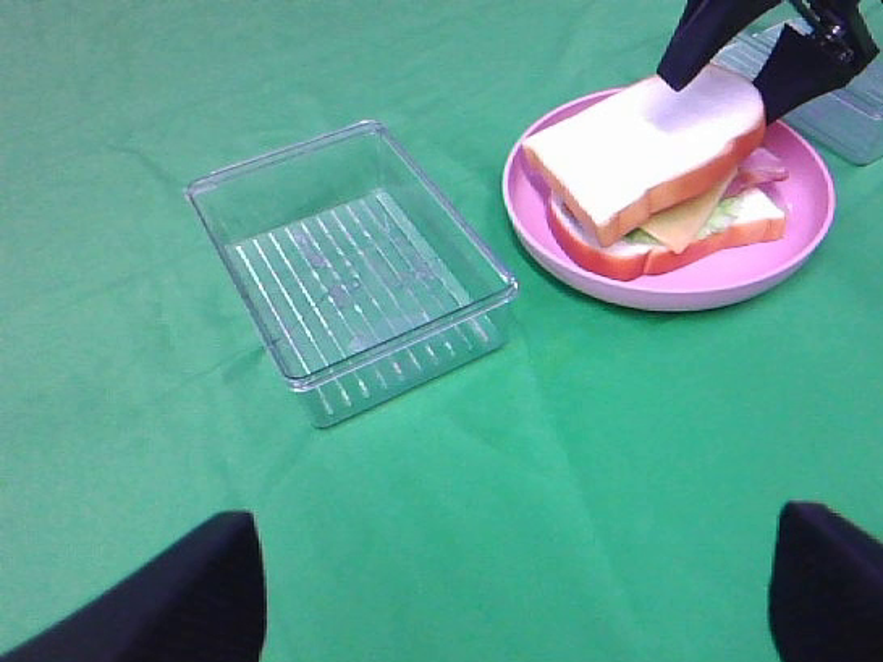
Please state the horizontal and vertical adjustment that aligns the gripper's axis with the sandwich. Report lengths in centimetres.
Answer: 9 cm right, 0 cm up
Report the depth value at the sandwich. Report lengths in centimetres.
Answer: 48 cm
